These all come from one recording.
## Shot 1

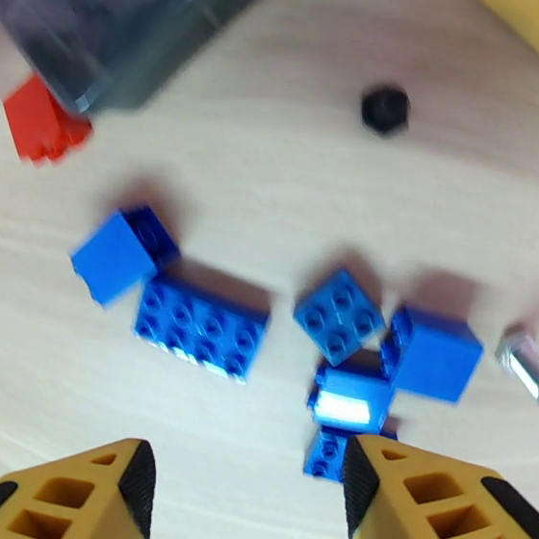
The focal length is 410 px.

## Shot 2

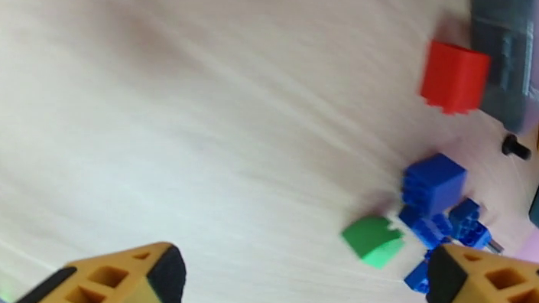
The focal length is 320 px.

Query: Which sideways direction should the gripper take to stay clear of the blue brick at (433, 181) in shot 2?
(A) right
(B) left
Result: (B) left
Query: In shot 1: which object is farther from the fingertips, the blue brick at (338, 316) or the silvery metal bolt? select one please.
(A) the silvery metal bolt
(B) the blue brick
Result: (A) the silvery metal bolt
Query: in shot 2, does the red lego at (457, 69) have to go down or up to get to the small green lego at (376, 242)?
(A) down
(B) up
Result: (A) down
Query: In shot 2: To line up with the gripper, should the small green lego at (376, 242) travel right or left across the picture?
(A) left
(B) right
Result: (A) left
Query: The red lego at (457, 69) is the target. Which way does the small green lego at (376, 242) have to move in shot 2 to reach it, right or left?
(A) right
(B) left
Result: (A) right
